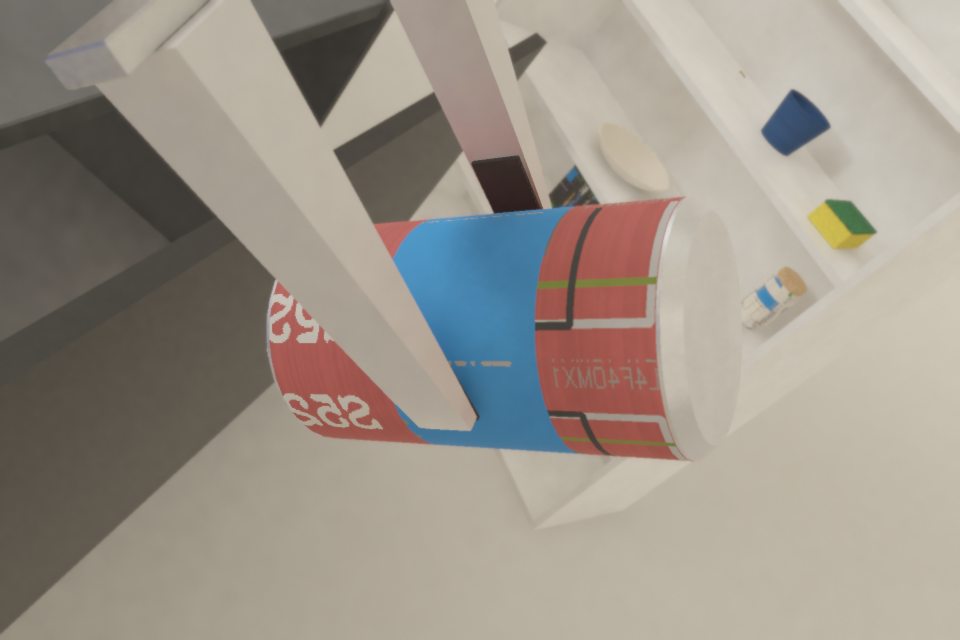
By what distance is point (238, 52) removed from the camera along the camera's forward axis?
0.14 meters

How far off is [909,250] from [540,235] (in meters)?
1.10

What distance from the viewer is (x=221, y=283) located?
62.6 cm

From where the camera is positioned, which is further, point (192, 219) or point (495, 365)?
point (192, 219)

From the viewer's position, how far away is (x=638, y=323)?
0.617ft

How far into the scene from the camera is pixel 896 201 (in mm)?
1412

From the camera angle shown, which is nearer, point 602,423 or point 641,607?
point 602,423

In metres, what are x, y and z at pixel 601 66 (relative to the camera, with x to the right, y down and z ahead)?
(0.265, -0.554, 1.865)

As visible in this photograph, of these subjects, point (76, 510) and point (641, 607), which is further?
point (641, 607)

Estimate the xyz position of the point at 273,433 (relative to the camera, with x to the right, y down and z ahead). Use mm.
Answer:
(-339, 187, 1404)

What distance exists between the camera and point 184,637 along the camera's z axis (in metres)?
1.12

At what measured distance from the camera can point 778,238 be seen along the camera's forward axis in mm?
1562

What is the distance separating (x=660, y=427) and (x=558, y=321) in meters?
0.03

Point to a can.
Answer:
[548, 332]

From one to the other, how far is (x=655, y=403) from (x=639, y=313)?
2.1cm

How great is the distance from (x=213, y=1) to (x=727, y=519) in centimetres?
203.9

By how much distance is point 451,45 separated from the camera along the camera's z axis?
21.9 centimetres

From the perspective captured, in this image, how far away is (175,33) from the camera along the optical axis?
0.442 feet
